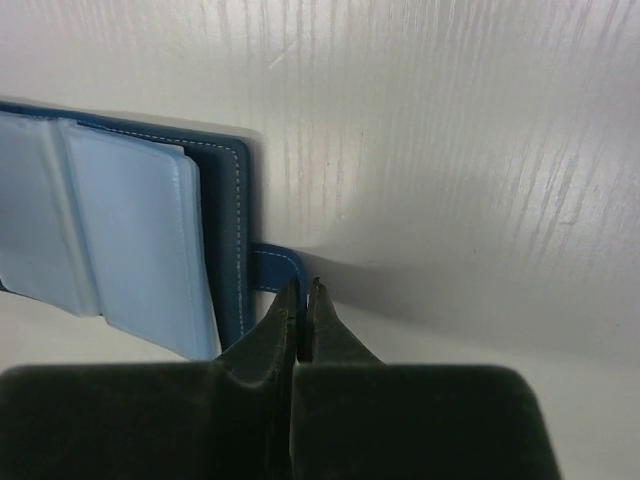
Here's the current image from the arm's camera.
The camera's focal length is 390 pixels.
pixel <10, 214> depth estimate ... 17.2 centimeters
distance from camera to pixel <45, 110> ... 15.3 centimeters
deeper object, pixel <235, 444> vs pixel <610, 223> ... Pixel <610, 223>
farther from viewpoint pixel <599, 179> vs pixel <305, 384> ... Pixel <599, 179>
